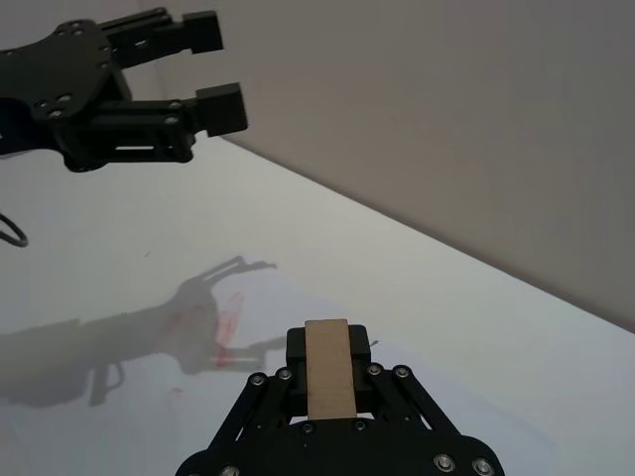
By my estimate, pixel x=76, y=91 is 15 centimetres from the camera.
Of pixel x=512, y=335 and pixel x=274, y=110, the one sitting further away is pixel x=274, y=110.
From the lens, pixel x=615, y=130 is about 23 centimetres away.
Pixel x=41, y=350 and pixel x=76, y=91 sit about 23 centimetres from each other.
Pixel x=41, y=350 lies at roughly 29 centimetres from the camera.
Measured point to point, pixel x=246, y=180 and pixel x=615, y=130 are 33 centimetres apart.
